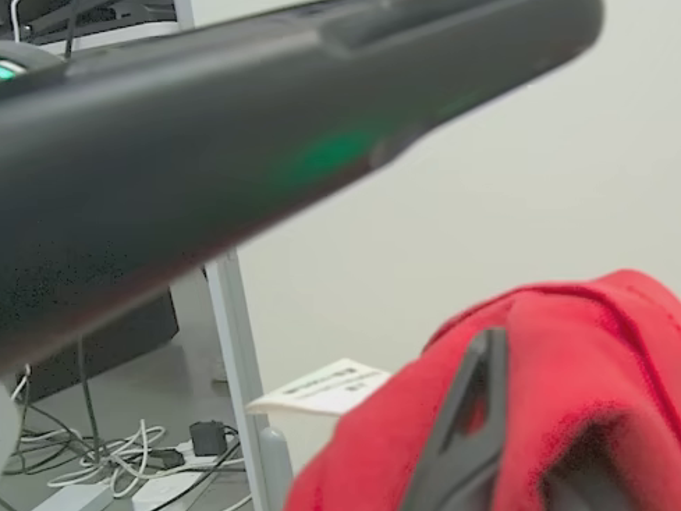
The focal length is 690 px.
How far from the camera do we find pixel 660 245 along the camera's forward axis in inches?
22.42

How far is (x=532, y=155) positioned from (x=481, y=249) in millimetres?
113

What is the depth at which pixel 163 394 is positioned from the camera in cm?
191.1

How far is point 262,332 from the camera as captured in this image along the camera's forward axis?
912 millimetres

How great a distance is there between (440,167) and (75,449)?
48.17 inches

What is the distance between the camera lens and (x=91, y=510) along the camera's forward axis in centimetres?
130.1

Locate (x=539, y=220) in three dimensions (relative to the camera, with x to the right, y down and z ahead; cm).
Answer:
(18.8, -3.5, 64.0)

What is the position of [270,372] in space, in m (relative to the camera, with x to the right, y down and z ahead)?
(-0.087, 0.152, 0.922)

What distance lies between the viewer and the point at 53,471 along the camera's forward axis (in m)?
1.513

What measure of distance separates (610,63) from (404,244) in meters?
0.287

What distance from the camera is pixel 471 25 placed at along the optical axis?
7.9 cm

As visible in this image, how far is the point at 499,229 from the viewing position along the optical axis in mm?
670

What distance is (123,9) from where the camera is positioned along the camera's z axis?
1129mm

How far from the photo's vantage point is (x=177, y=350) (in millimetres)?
2276

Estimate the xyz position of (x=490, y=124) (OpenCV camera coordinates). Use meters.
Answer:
(0.141, -0.125, 0.648)
